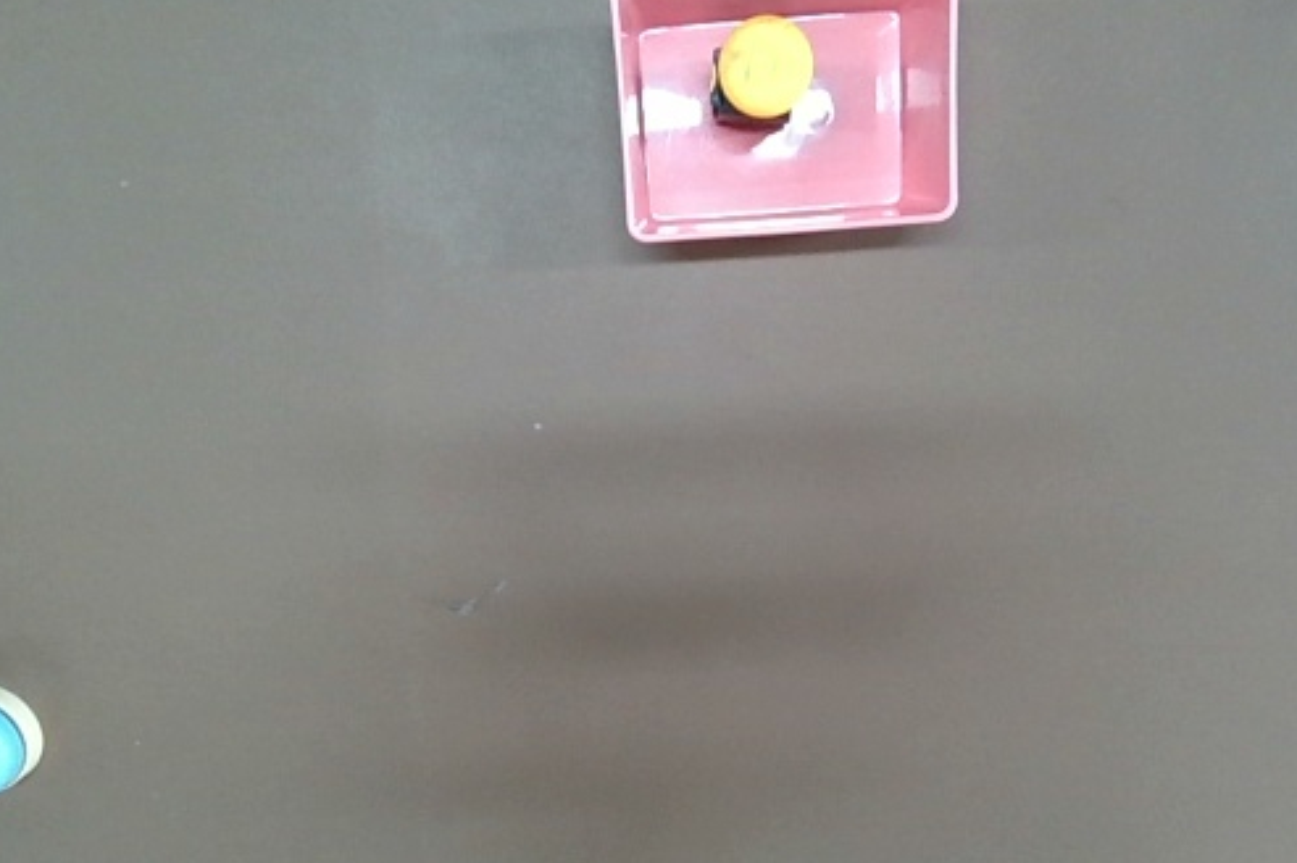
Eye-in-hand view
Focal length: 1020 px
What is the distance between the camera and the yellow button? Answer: Around 16.5 inches.
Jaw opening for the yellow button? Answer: Around 1.5 inches.
